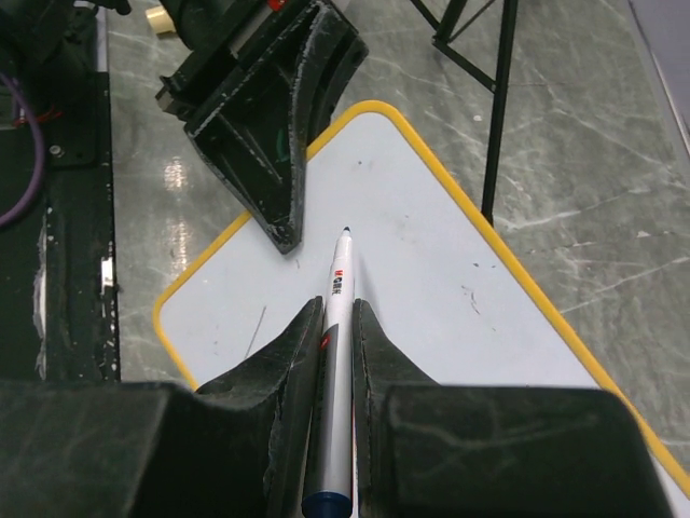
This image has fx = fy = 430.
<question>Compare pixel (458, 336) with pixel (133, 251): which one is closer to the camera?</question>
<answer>pixel (458, 336)</answer>
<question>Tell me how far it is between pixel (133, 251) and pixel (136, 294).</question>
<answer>45 mm</answer>
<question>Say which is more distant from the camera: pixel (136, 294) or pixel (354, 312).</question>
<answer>pixel (136, 294)</answer>
